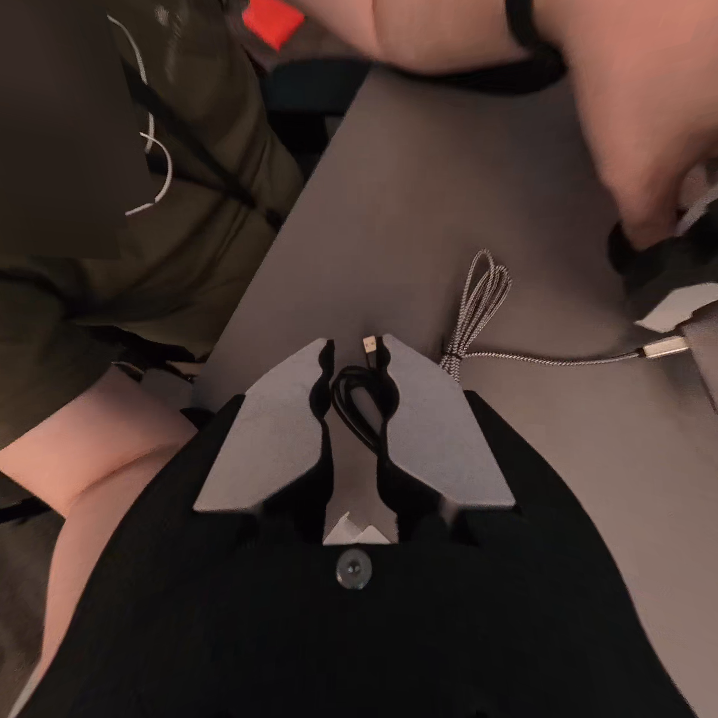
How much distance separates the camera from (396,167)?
0.29 m

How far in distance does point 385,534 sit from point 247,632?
223 millimetres

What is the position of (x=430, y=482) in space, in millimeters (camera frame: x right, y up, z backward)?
(16, -28, -68)

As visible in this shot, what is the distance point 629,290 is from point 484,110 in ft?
0.75

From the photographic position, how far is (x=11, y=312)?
20.6cm

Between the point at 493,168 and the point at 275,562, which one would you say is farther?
the point at 493,168

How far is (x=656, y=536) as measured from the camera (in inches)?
7.52

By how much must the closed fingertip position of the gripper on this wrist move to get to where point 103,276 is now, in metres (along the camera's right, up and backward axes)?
(-0.225, 0.066, -0.122)

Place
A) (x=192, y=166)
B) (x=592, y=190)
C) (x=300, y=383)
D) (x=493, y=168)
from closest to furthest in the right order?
(x=300, y=383), (x=592, y=190), (x=493, y=168), (x=192, y=166)

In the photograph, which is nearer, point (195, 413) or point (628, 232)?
point (628, 232)

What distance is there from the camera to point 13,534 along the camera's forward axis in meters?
1.34

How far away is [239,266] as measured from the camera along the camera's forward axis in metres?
0.37

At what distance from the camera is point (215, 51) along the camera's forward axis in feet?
0.91

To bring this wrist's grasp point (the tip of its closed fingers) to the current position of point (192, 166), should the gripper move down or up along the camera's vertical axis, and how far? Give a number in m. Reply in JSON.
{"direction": "up", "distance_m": 0.180}

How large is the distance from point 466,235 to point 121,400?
315mm

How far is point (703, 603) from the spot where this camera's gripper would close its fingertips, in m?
0.26

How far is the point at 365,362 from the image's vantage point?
26.6cm

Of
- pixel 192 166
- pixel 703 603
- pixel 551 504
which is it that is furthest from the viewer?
pixel 192 166

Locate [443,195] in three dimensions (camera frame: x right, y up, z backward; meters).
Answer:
(0.075, 0.146, -0.269)

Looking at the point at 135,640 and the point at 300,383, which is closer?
the point at 135,640

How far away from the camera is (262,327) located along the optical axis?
30.3cm

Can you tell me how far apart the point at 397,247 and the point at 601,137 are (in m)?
0.16

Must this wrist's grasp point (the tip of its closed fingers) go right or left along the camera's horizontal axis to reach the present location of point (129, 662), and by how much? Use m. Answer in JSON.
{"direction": "left", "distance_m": 0.030}

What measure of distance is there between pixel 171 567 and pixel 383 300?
9.46 inches

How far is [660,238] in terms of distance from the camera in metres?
0.14

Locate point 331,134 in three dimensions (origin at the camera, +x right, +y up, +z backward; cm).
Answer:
(-4.8, 39.6, -53.0)

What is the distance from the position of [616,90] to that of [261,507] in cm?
18.9
